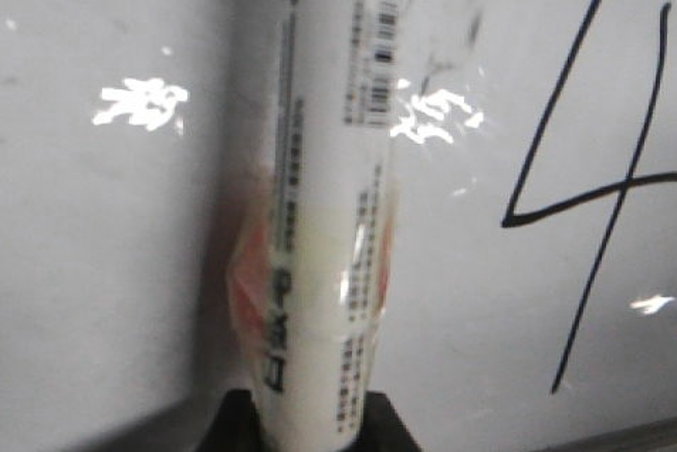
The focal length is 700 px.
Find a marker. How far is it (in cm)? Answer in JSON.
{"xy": [329, 226], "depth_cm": 9.6}
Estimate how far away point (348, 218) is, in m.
0.096
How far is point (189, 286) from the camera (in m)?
0.120
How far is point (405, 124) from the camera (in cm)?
12.9
